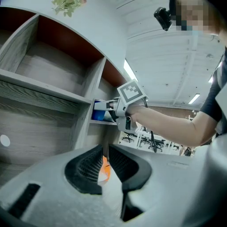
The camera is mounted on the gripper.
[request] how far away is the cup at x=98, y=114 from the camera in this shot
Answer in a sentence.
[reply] In this image, the depth of the cup at x=98, y=114 is roughly 260 mm.
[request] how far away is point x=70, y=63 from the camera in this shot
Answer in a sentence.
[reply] In this image, the depth of point x=70, y=63 is roughly 226 mm.
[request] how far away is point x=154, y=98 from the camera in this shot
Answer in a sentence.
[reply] In this image, the depth of point x=154, y=98 is roughly 4104 mm.
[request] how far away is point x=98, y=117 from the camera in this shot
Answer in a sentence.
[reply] In this image, the depth of point x=98, y=117 is roughly 262 mm.
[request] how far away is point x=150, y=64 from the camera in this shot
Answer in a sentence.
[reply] In this image, the depth of point x=150, y=64 is roughly 1714 mm.
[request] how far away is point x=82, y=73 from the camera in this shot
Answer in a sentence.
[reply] In this image, the depth of point x=82, y=73 is roughly 287 mm.
